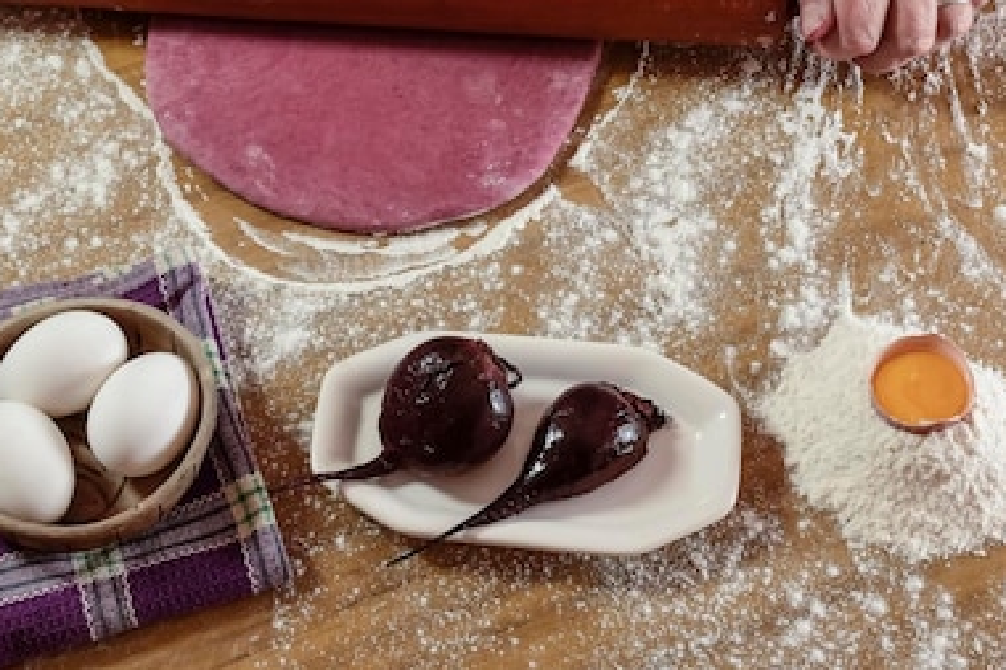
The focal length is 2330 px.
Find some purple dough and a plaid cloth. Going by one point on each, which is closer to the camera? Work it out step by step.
Purple dough: at (369, 83), depth ≈ 117.9 cm
Plaid cloth: at (33, 586), depth ≈ 104.8 cm
Depths: 104.8 < 117.9
Closer: plaid cloth
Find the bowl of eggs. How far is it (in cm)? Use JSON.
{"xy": [78, 422], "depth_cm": 105.4}
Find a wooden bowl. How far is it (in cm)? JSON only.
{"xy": [93, 480], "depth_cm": 105.2}
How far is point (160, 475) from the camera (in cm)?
104.2
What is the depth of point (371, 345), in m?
1.119
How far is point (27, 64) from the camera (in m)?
1.194
